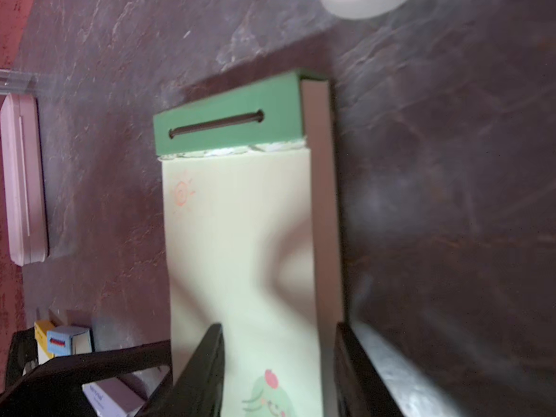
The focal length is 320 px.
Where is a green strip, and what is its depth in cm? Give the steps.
Position in the image: (271, 96)
Edges: (232, 90), (249, 145)
Size in pixels = √((249 - 232)² + (145 - 90)²) = 58 px
Physical size ≈ 2.0 cm
Distance from the camera = focal length × physical size / size in pixels = 320 × 2.0 / 58 = 11.0 cm
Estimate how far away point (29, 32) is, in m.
0.432
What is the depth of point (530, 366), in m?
0.073
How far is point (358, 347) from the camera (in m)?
0.081
